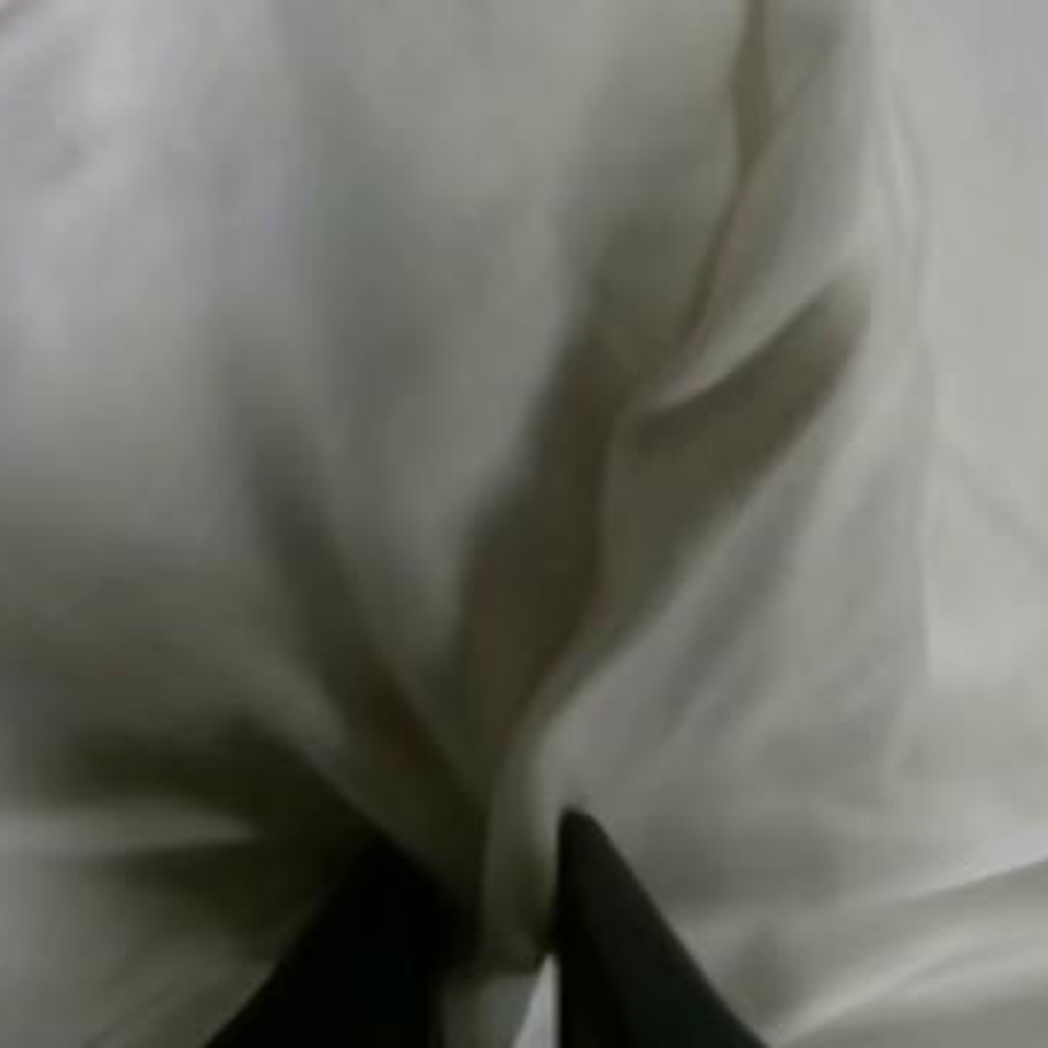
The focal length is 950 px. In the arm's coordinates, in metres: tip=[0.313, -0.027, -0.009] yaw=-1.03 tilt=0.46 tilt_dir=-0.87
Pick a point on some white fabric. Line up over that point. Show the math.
White fabric: pixel (260, 455)
Spot straight below the gripper: (491, 861)
Gap right in the image: about -0.018 m
Gap up in the image: about 0.044 m
Image right, in the arm's axes = (cos(yaw), sin(yaw)) = (cos(-1.03), sin(-1.03)) = (0.515, -0.857)
Image up, in the arm's axes = (-sin(yaw), cos(yaw)) = (0.857, 0.515)
Move = gap right * image right + gap up * image up = -0.018 * (0.515, -0.857) + 0.044 * (0.857, 0.515) = (0.028, 0.038) m
New position = tip + move = (0.313, -0.027) + (0.028, 0.038) = (0.341, 0.011) m
Length of the move = sqrt(0.028^2 + 0.038^2) = 0.047 m
Lined up to begin with (within 0.02 m)? 0.047 >= 0.02, so no
